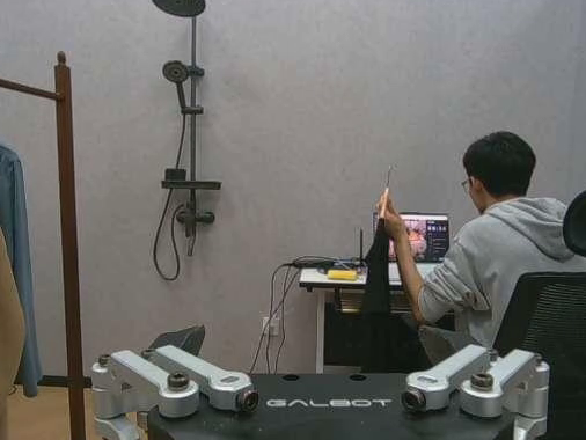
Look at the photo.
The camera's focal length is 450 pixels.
> Give me the range from the camera to the spot at (x=153, y=37). (Unit: feet)
7.4
> If I'm looking through this camera, how far away is the spot at (x=130, y=80) (feet)?
7.5
> Check whether the distance from the camera to the spot at (x=287, y=184) exceeds 3 ft. Reply YES or NO.
YES
> Are the camera and the spot at (x=307, y=341) more than 3 ft apart? Reply YES or NO.
YES
> In this picture, how far from the camera is the spot at (x=4, y=17) (feet)?
7.6
> For this image, determine the depth of the spot at (x=270, y=168). (Unit: feet)
7.4
